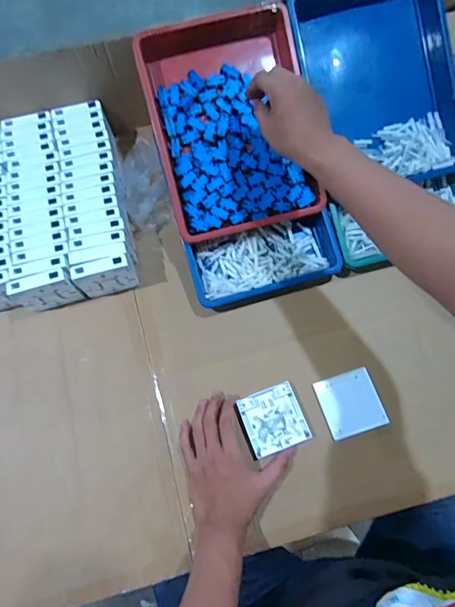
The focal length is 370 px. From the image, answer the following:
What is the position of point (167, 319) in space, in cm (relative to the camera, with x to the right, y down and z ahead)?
(-10.0, 2.7, 61.9)

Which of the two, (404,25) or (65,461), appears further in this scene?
(404,25)

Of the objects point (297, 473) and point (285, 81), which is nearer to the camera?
point (285, 81)

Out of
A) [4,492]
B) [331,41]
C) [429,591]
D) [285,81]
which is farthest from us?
[331,41]

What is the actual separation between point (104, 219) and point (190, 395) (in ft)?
1.004

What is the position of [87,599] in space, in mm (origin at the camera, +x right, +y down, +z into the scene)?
(-188, 398, 491)

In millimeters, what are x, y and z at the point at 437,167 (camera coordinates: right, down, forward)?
(342, -221, 625)

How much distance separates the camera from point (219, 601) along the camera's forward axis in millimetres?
381

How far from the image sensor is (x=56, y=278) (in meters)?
0.553

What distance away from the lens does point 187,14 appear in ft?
6.598

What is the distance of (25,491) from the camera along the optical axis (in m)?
0.546

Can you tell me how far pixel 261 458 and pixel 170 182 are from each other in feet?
1.419

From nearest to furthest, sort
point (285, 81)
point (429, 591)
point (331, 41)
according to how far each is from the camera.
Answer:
point (429, 591) < point (285, 81) < point (331, 41)

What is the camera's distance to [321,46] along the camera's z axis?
1.972 ft

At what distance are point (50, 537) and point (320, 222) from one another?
2.075 feet

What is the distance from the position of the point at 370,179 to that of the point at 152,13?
2218 mm

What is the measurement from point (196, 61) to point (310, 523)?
0.712m

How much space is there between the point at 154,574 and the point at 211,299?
39.5cm

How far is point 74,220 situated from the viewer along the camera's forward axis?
1.908ft

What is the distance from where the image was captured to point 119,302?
24.71 inches

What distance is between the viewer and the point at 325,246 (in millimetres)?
632

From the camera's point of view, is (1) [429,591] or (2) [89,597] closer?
(1) [429,591]

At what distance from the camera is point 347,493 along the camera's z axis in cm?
54.2
